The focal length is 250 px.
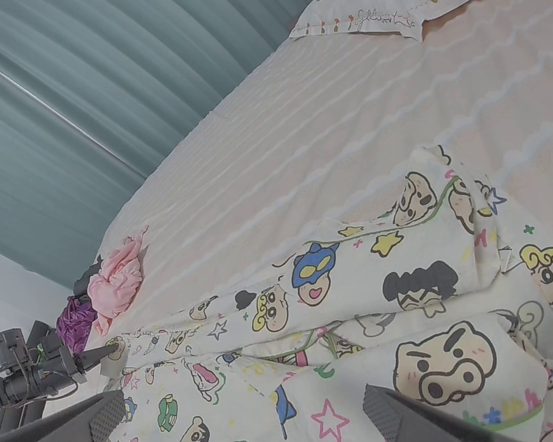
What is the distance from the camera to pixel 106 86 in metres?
1.242

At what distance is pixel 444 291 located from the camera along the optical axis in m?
0.129

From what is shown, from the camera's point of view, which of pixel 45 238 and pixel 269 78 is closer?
pixel 269 78

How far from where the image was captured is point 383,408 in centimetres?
7.4

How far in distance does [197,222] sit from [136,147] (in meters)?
1.369

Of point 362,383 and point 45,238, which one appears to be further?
point 45,238

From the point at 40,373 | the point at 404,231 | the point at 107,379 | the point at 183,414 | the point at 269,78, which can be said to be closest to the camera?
the point at 404,231

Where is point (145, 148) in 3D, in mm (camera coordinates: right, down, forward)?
(-841, -508, 1523)

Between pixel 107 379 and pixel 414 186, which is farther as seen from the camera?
pixel 107 379

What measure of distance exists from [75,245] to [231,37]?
198.7 centimetres

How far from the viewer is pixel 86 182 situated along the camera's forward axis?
152.0 cm

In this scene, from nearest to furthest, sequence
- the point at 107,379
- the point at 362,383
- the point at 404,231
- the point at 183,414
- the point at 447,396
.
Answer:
1. the point at 447,396
2. the point at 362,383
3. the point at 404,231
4. the point at 183,414
5. the point at 107,379

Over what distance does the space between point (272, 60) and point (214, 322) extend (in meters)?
1.091

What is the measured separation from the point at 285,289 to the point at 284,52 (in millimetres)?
1012

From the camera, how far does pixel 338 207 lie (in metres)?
0.269

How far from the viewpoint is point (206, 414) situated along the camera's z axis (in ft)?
0.612

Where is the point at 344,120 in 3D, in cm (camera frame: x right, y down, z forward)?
(9.9, -14.6, 36.2)

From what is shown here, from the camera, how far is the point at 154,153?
1563 millimetres

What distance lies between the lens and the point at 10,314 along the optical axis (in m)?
1.402

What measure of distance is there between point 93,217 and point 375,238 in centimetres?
213.0

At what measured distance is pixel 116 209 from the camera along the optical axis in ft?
5.587

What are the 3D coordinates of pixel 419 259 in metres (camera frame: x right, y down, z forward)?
(0.085, 0.020, 0.141)

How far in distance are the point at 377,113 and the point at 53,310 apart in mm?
2871
